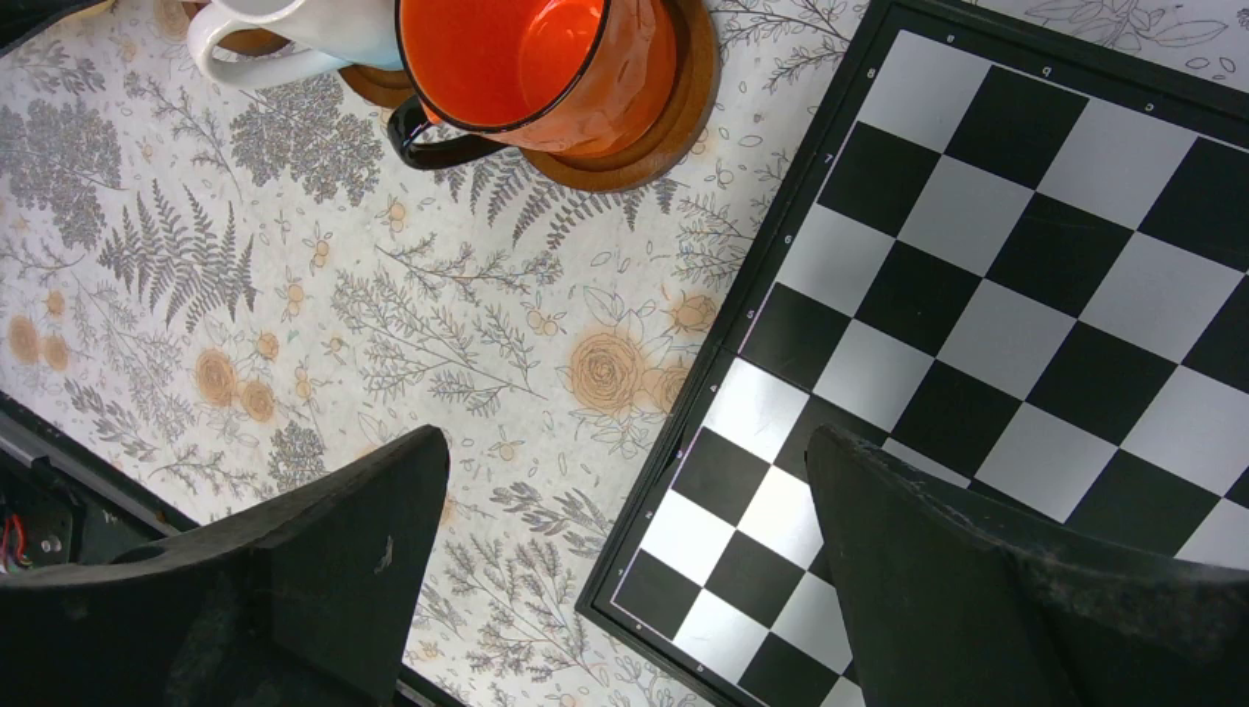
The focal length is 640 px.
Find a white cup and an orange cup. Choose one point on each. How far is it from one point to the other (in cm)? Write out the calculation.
White cup: pixel (345, 30), depth ~ 27.1 cm
Orange cup: pixel (544, 74), depth ~ 30.2 cm
Offset in the image plane ~ 8.1 cm
Depth offset = 30.2 - 27.1 = 3.1 cm
Straight-line distance = sqrt(offset in the image plane**2 + depth offset**2) = sqrt(8.1**2 + 3.1**2) = 8.7 cm
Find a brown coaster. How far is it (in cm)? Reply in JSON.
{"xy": [613, 173], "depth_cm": 30.2}
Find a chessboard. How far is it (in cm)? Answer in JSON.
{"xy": [986, 312], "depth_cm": 24.5}
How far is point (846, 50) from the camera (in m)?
0.269
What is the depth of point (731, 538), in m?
0.294
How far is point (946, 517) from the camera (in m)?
0.087
